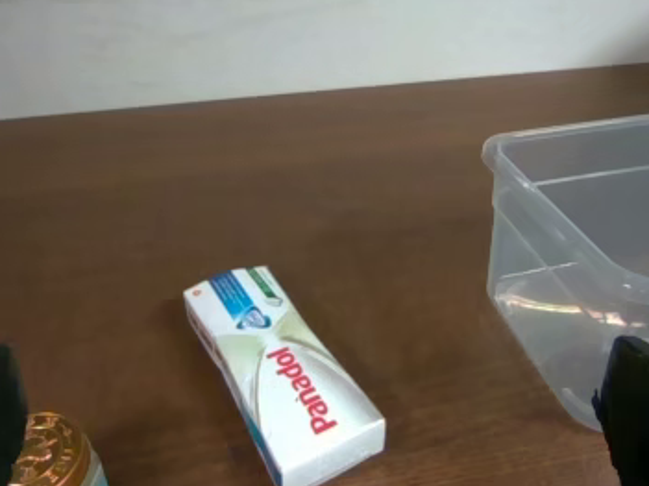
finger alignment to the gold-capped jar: Left 9.0 centimeters, then down 11.7 centimeters
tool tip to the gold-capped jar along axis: 7.0 centimeters
